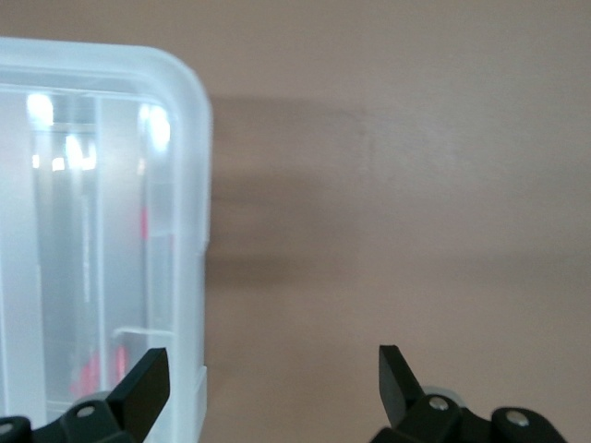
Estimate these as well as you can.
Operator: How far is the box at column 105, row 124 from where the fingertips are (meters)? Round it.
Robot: Looks like 0.29 m.
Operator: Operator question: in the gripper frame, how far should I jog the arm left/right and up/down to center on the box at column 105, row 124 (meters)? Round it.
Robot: You'd move 0.17 m left and 0.13 m up.
